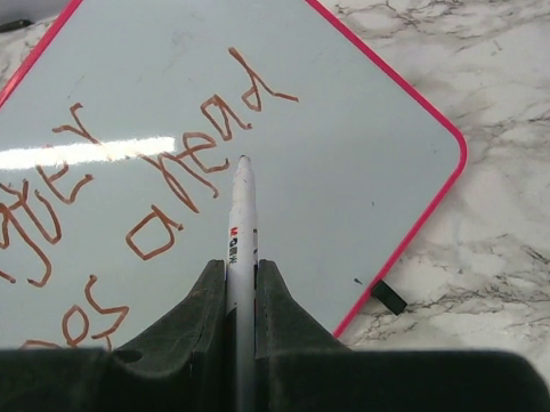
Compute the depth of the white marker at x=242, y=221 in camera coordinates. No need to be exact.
15 centimetres
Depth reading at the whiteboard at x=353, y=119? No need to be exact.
33 centimetres
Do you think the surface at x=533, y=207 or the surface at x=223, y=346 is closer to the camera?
the surface at x=223, y=346
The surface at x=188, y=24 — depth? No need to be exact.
32 centimetres
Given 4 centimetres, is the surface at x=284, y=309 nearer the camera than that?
no
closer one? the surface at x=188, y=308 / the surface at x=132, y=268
the surface at x=188, y=308
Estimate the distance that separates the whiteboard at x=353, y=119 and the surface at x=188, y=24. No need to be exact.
14 centimetres
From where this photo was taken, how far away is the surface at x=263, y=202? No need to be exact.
32 centimetres
